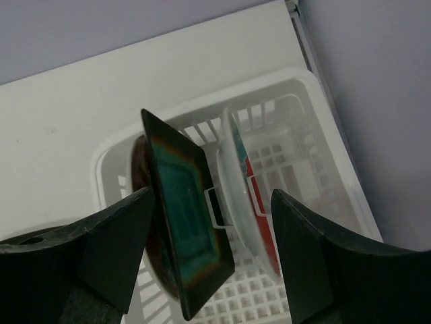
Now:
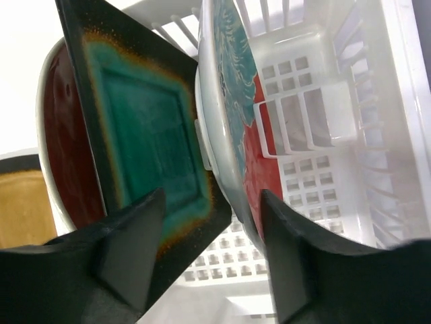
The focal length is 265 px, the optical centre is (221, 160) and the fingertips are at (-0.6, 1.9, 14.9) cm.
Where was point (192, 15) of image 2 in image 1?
[204, 122]
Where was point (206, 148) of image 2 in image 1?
[227, 205]
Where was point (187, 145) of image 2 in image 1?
[200, 209]
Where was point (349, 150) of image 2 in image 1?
[316, 207]
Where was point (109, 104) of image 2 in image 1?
[160, 179]
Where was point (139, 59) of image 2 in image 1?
[172, 150]
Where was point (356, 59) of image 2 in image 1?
[311, 145]
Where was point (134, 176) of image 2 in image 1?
[176, 228]
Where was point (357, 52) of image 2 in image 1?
[311, 140]
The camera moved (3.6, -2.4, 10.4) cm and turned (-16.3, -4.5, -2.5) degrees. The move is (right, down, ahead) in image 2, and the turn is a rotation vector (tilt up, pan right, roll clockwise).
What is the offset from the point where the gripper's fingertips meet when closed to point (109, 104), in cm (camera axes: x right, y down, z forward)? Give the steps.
In image 1: (160, 179)
Lens distortion: small
With the camera's turn undone = (160, 179) rotated by (16.3, 4.5, 2.5) degrees = (182, 101)
Parallax in x = 182 - 109 = 73 px
Pixels from centre = 182 - 221 = -39 px
Depth = (focal length * move right - pixels from centre * move ahead) / parallax = (265 * 3.6 - (-39) * 10.4) / 73 = (954 - (-405.6)) / 73 = 1359.6 / 73 = 18.6 cm
Right of the camera = (x - centre x) * depth / focal length = (109 - 221) * 18.6 / 265 = -7.9 cm
Down from the camera = (y - centre y) * depth / focal length = (104 - 160) * 18.6 / 265 = -3.9 cm
From the fingertips = (right, down, depth) - fingertips = (-7.9, -3.9, 18.6) - (-0.6, 1.9, 14.9) = (-7.3, -5.8, 3.7) cm
Would closing now pinch that exact spot? no
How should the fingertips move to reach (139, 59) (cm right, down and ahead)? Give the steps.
In image 1: (172, 150)
Lens distortion: small
With the camera's turn undone = (172, 150) rotated by (16.3, 4.5, 2.5) degrees = (194, 70)
Parallax in x = 194 - 139 = 55 px
Pixels from centre = 194 - 221 = -27 px
Depth = (focal length * move right - pixels from centre * move ahead) / parallax = (265 * 3.6 - (-27) * 10.4) / 55 = (954 - (-280.8)) / 55 = 1234.8 / 55 = 22.5 cm
Right of the camera = (x - centre x) * depth / focal length = (139 - 221) * 22.5 / 265 = -7.0 cm
Down from the camera = (y - centre y) * depth / focal length = (59 - 160) * 22.5 / 265 = -8.6 cm
From the fingertips = (right, down, depth) - fingertips = (-7.0, -8.6, 22.5) - (-0.6, 1.9, 14.9) = (-6.4, -10.5, 7.6) cm
Would closing now pinch that exact spot? no
